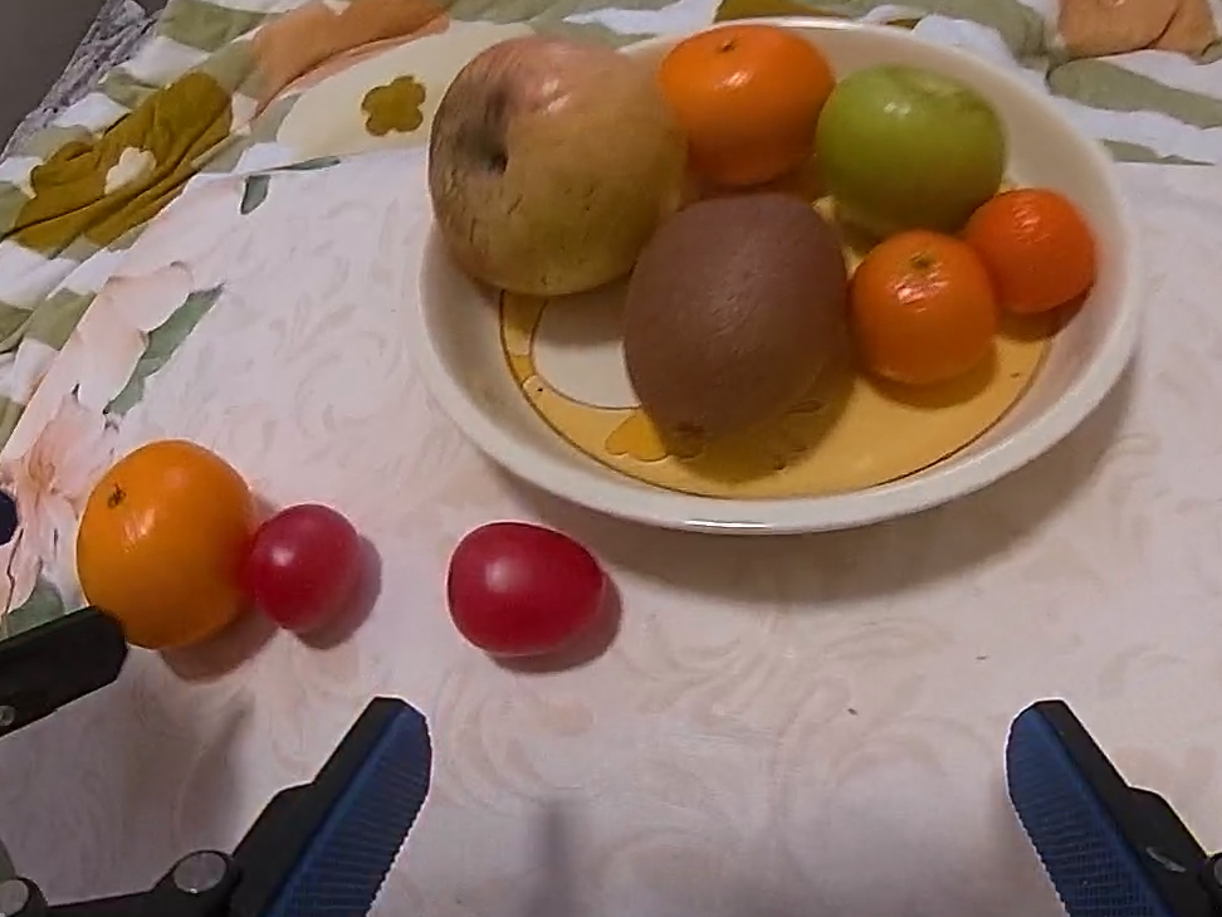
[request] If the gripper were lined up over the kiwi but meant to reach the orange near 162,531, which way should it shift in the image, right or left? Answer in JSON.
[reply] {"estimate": "left"}
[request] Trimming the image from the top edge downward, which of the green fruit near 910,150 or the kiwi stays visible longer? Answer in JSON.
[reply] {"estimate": "the kiwi"}
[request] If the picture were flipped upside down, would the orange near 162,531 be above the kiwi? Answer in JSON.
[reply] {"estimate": "yes"}
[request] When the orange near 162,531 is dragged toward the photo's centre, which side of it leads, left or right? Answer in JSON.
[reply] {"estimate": "right"}
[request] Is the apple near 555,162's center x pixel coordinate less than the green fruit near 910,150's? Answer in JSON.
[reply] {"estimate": "yes"}
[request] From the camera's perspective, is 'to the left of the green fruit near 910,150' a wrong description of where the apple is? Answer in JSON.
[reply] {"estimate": "no"}
